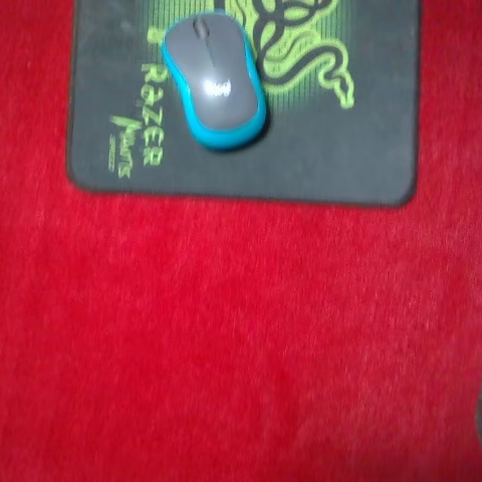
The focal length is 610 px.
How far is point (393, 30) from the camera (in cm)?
43.6
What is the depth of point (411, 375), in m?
0.42
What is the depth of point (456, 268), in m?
0.43
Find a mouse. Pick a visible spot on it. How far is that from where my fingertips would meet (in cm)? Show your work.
Where the fingertips would meet: at (219, 393), depth ≈ 12.4 cm
Mouse: at (207, 52), depth ≈ 40.1 cm
Forward = object depth - fingertip depth = 40.1 - 12.4 = 27.7 cm
Right of the fingertips ≈ 0.0 cm
Down from the fingertips ≈ -15.6 cm
Straight-line distance = √(forward² + right² + down²) = √(27.7² + 0.0² + (-15.6)²) = 31.8 cm
